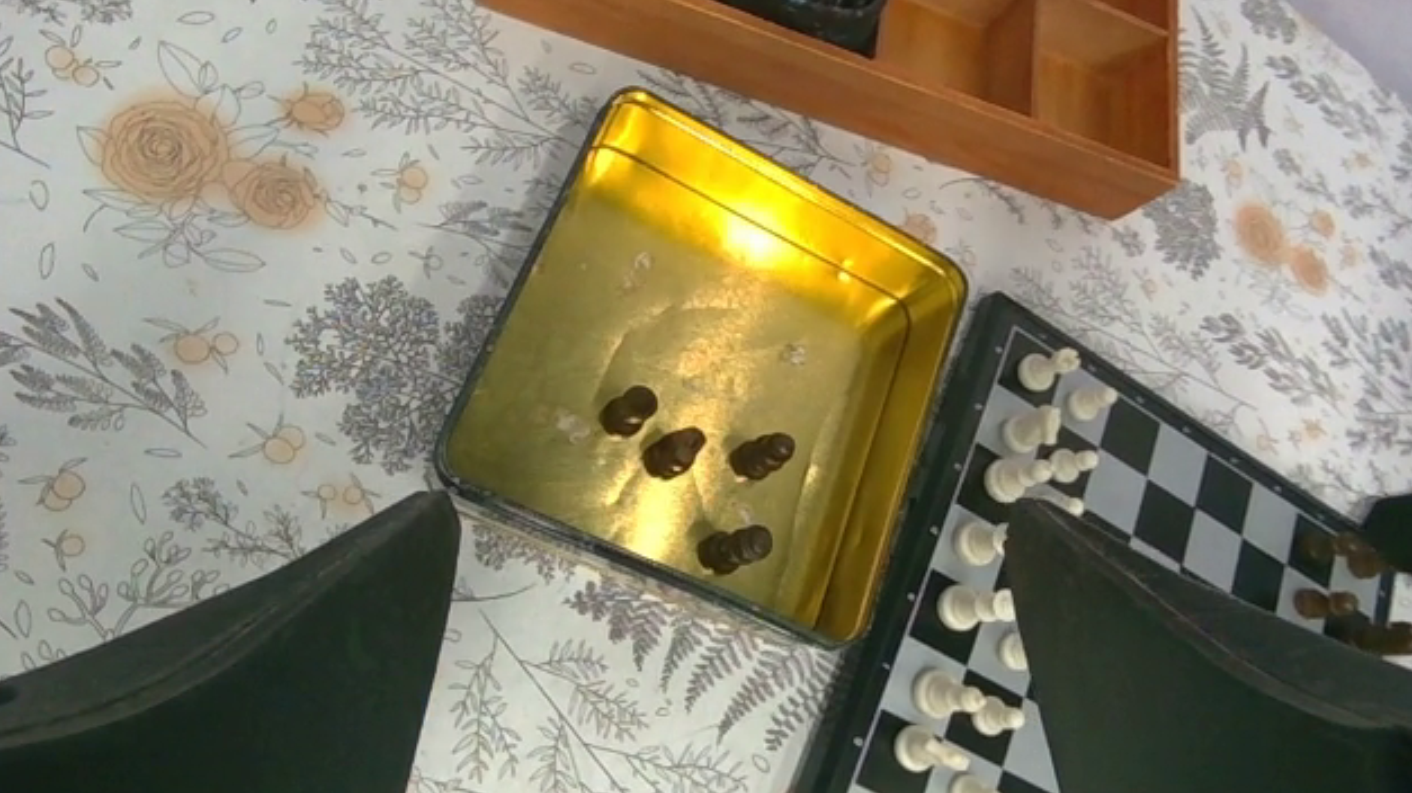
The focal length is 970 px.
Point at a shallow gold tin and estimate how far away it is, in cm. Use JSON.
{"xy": [715, 287], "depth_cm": 42.4}
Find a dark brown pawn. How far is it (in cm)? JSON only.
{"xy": [762, 453], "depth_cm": 38.4}
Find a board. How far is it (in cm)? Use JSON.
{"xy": [1178, 494], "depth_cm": 47.8}
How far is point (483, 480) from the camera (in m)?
0.368
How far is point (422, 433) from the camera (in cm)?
36.8
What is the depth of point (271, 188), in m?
0.368
